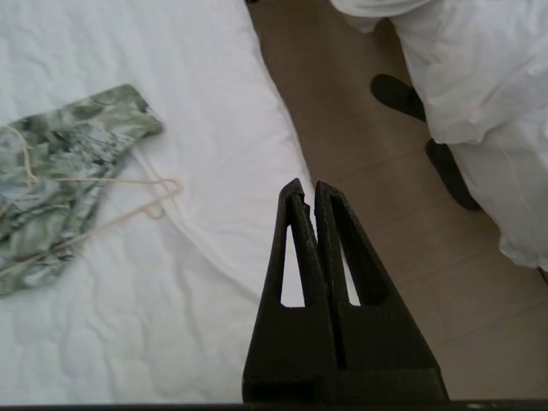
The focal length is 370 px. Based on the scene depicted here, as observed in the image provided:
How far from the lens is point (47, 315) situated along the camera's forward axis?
1.859 ft

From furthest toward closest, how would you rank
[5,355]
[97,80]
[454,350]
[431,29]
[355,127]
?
[355,127] → [454,350] → [431,29] → [97,80] → [5,355]

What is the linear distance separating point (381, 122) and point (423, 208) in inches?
13.49

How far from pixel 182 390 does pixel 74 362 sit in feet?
0.547

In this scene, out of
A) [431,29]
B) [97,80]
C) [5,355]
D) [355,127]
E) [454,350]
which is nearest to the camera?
[5,355]

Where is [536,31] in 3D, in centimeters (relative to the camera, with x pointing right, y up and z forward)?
(47.1, 31.1, 63.7)

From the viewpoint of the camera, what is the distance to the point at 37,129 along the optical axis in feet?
2.047

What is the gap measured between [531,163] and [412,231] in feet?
1.743

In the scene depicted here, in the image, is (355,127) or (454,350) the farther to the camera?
(355,127)

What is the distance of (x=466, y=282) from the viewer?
1.159m

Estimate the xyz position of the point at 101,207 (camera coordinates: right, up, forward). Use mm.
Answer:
(-286, -3, 615)

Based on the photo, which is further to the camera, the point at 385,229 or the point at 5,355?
the point at 385,229

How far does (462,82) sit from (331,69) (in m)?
0.720

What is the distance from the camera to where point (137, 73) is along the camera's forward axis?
703 millimetres

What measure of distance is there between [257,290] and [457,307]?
85.7cm

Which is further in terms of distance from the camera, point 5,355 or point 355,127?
point 355,127

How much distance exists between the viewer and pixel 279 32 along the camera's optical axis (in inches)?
56.32

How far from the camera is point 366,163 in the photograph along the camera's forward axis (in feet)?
4.166

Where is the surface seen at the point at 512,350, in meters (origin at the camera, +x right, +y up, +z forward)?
(0.737, -0.448, 1.100)

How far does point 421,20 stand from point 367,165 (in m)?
0.490

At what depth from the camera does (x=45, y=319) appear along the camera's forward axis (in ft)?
1.854

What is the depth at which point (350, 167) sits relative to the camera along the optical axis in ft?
4.153

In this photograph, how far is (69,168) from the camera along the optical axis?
0.593 m
